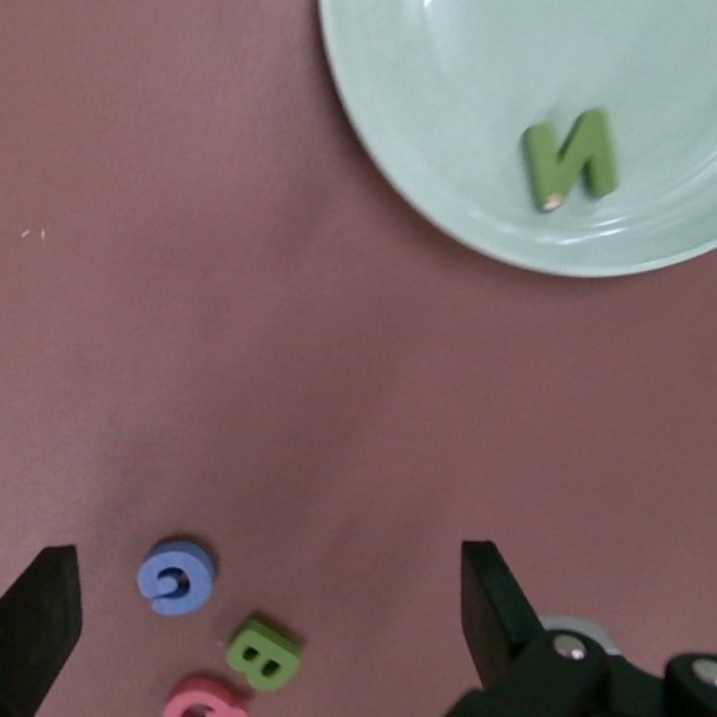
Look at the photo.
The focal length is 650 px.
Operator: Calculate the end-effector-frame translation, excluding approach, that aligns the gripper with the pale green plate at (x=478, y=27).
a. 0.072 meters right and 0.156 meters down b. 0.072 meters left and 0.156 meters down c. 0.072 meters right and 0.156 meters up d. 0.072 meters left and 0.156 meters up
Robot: c
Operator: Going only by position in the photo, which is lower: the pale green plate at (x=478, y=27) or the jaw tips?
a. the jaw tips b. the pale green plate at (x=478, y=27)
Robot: a
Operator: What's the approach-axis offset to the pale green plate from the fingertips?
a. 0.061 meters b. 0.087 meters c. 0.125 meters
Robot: b
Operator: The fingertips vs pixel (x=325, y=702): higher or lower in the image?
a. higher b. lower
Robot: a
